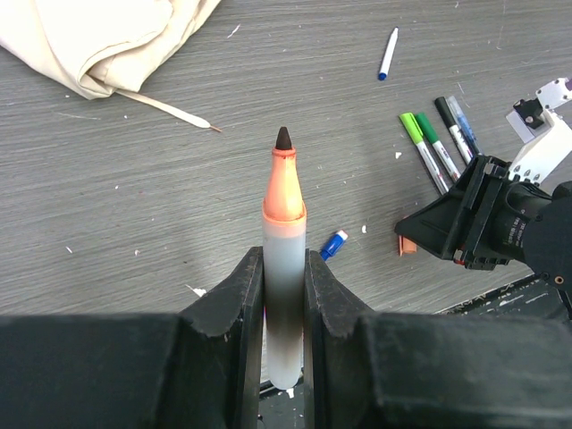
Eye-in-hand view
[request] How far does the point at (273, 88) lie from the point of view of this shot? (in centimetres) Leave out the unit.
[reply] 39.8
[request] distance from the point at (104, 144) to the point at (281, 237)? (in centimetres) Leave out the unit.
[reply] 29.6
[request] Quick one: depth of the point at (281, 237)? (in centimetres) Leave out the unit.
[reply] 10.9
